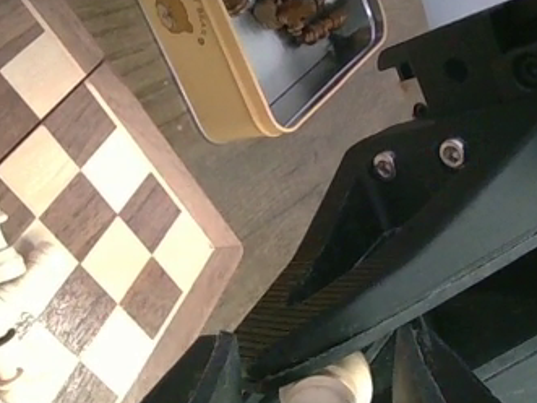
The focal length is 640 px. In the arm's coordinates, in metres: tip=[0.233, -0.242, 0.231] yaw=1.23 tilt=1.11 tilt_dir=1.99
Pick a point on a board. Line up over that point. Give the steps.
Board: pixel (0, 90)
Spot straight below the gripper: (308, 368)
Offset right in the image ≈ 0.050 m, after correcting for the viewing angle (in raw pixels, the point is left of the landing spot)
Offset up in the image ≈ 0.094 m
Image right, in the arm's axes = (cos(yaw), sin(yaw)) = (cos(1.23), sin(1.23)) = (0.334, 0.942)
Image up, in the arm's axes = (-sin(yaw), cos(yaw)) = (-0.942, 0.334)
Move = offset right * image right + offset up * image up = 0.050 * (0.334, 0.942) + 0.094 * (-0.942, 0.334) = (-0.072, 0.078) m
New position = tip + move = (0.233, -0.242) + (-0.072, 0.078) = (0.161, -0.164) m
Length of the move = sqrt((-0.072)^2 + 0.078^2) = 0.106 m
Lined up already (within 0.02 m)? 0.106 >= 0.02, so no
